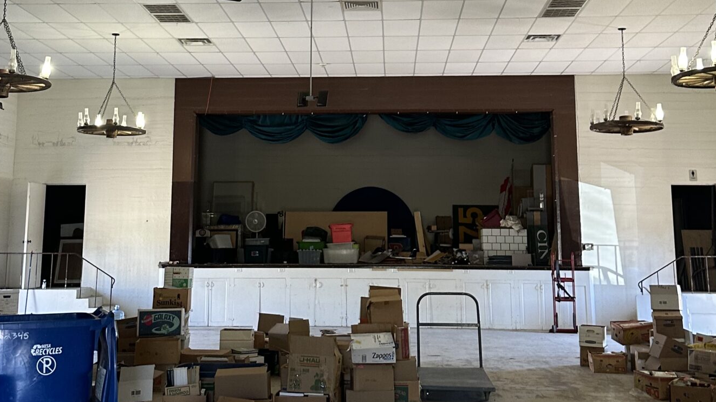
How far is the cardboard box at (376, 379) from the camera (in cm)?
786.3
